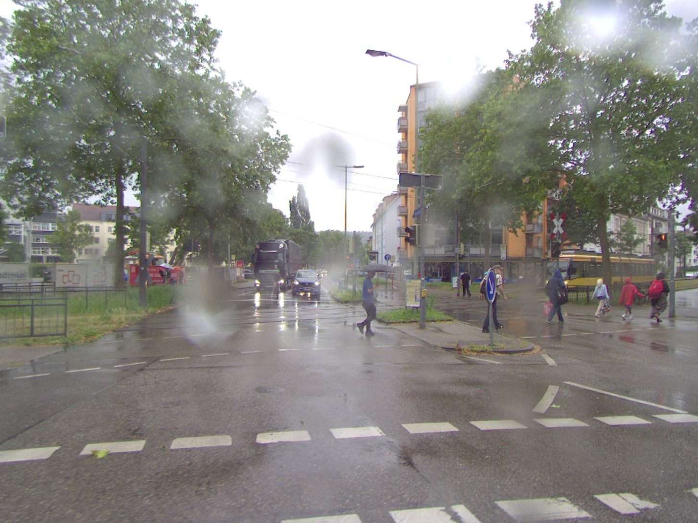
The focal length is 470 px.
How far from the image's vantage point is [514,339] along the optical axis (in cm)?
999

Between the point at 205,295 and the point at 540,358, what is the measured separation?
1028 inches

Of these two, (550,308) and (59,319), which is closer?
(59,319)

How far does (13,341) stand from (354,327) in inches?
306

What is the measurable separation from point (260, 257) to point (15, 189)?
56.1 feet

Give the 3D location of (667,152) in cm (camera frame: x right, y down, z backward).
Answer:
(1411, -466, -2227)

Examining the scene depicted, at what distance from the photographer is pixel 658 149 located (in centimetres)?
2217

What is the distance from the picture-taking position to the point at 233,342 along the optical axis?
30.8ft

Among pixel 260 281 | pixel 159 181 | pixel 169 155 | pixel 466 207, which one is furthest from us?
pixel 466 207

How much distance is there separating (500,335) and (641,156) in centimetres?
1612

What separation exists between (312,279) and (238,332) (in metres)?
19.2

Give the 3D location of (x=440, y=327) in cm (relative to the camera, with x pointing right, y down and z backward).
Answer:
(243, 170, -1289)

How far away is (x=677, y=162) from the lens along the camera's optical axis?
85.6 ft

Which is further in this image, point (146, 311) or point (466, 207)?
point (466, 207)

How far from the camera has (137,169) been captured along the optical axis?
2219cm

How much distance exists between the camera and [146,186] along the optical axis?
72.6ft

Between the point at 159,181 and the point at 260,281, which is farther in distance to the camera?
the point at 260,281

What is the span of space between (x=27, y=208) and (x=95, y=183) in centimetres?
446

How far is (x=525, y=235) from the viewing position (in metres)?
60.4

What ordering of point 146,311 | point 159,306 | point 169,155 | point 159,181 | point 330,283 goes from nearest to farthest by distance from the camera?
1. point 146,311
2. point 159,306
3. point 169,155
4. point 159,181
5. point 330,283

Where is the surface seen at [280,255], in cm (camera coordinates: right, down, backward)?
(-540, -47, -3672)

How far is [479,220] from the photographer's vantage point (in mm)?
46325

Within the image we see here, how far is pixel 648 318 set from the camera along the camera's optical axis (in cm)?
1635
